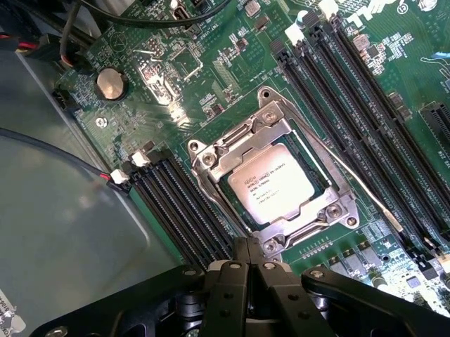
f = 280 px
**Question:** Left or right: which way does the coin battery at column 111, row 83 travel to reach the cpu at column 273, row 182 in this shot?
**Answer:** right

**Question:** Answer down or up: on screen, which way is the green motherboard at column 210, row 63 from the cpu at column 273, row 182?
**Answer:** up

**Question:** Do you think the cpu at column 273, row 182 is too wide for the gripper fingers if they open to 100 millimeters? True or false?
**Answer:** False.

